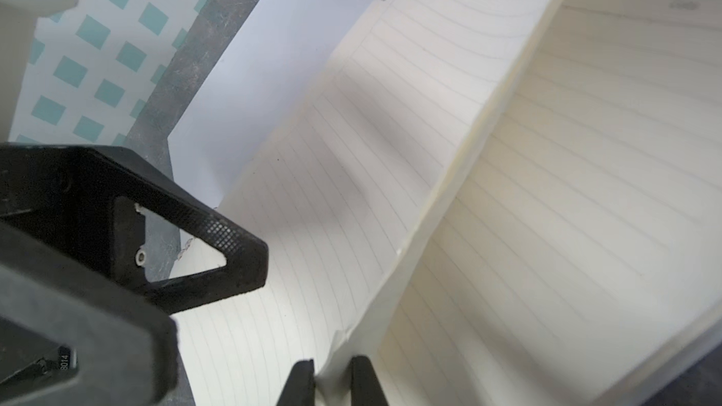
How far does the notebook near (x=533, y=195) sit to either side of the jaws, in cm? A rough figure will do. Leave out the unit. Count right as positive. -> 7
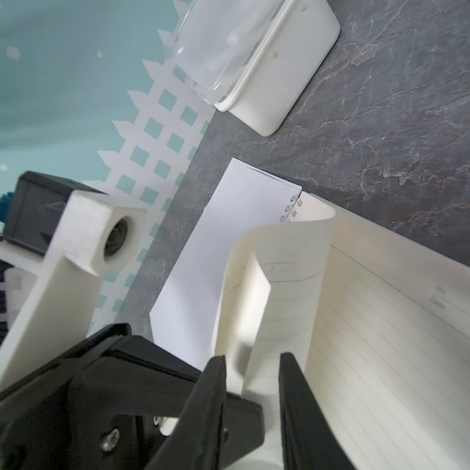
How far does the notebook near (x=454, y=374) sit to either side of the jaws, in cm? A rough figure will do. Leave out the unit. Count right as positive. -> 9
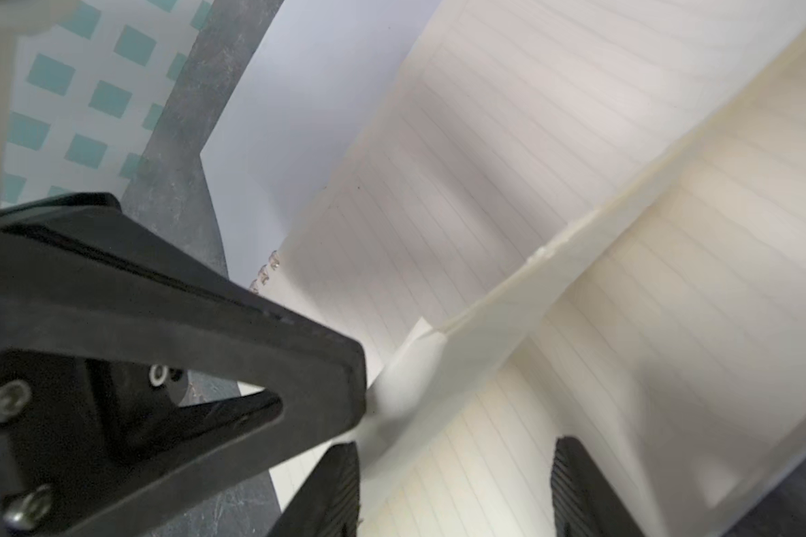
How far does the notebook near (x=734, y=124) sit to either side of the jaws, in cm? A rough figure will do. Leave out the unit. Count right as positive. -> 7
